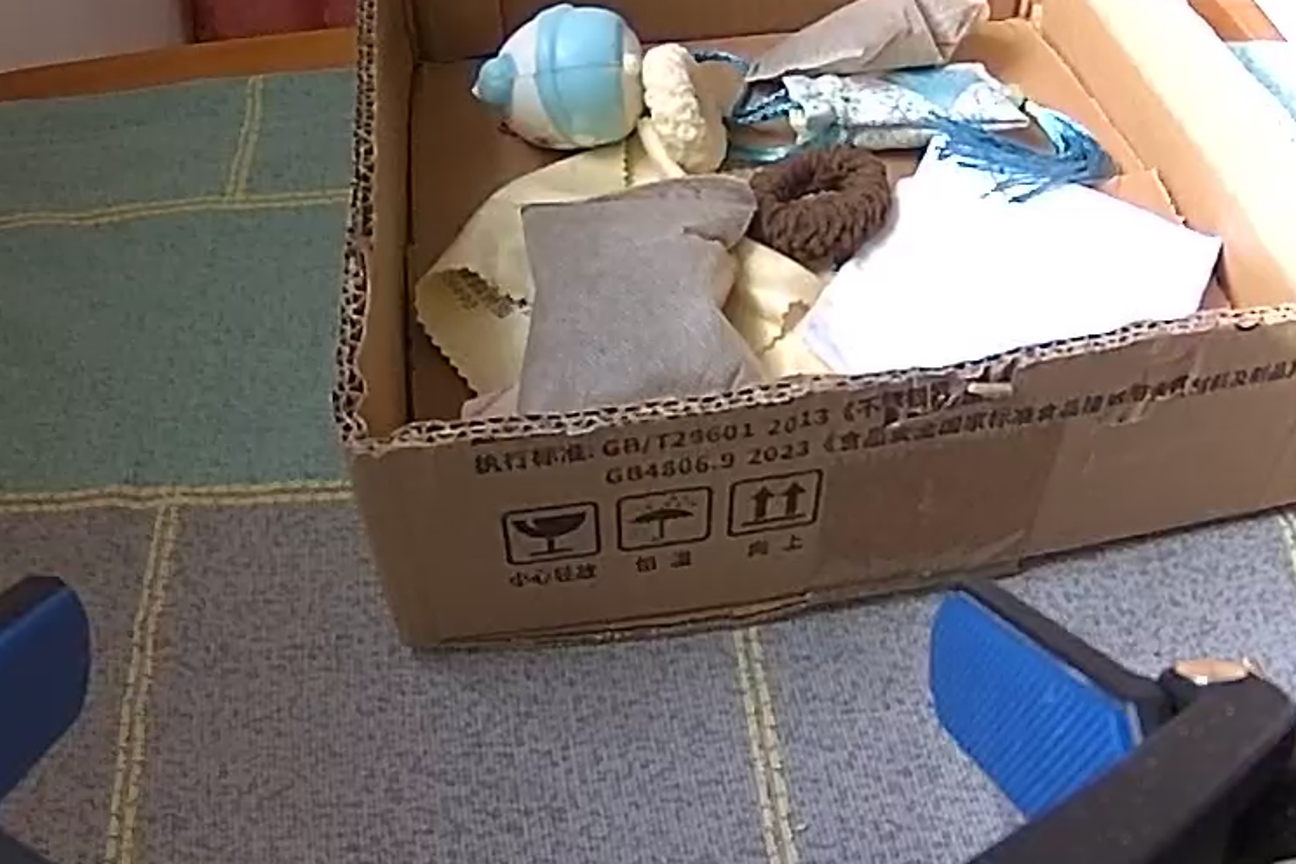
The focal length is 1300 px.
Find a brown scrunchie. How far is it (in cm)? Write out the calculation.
Pixel: (823, 204)
Edges: (756, 201), (893, 213)
Span in pixels = √((893 - 756)² + (213 - 201)²) = 138 px
Real span ≈ 3.9 cm
Distance = focal length · real span / span in pixels = 1300 · 3.9 / 138 = 36.7 cm
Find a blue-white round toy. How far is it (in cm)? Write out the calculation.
Pixel: (565, 74)
Edges: (474, 77), (640, 77)
Span in pixels = 640 - 474 = 166 px
Real span ≈ 5.1 cm
Distance = focal length · real span / span in pixels = 1300 · 5.1 / 166 = 39.9 cm
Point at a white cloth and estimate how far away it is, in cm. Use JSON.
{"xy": [1014, 274], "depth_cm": 34.3}
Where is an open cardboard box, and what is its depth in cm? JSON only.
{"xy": [875, 492], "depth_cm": 27.3}
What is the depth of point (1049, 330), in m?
0.330
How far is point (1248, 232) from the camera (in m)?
0.331
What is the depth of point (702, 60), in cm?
46.4
